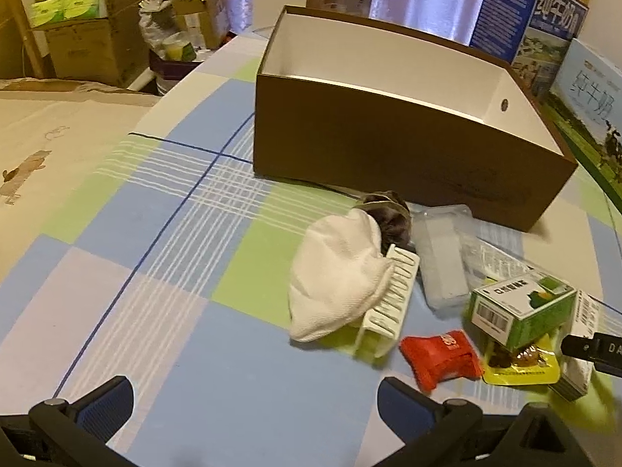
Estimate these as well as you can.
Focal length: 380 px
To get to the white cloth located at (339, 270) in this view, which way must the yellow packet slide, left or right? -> Left.
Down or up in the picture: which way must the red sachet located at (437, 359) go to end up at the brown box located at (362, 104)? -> Up.
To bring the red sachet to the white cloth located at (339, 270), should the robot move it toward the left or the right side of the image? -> Left.
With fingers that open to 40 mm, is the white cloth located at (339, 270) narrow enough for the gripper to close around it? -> No.
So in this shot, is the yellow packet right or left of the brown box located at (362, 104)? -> Right.
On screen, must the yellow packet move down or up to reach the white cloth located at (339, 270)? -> Up.
